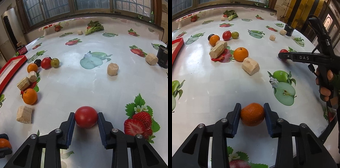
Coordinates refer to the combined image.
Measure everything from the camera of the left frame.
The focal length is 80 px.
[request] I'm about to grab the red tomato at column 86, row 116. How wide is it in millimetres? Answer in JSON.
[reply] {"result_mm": 32}
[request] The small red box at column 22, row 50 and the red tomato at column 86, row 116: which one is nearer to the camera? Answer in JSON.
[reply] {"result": "red tomato"}
